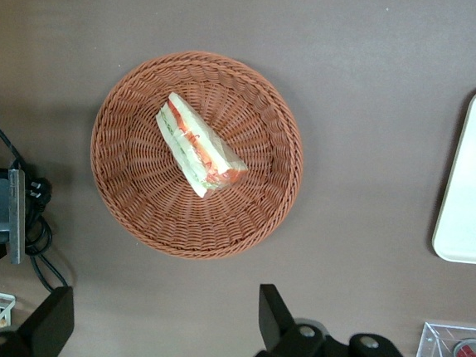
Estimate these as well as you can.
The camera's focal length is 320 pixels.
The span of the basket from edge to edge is 0.29 m.
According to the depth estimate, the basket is 0.48 m from the camera.
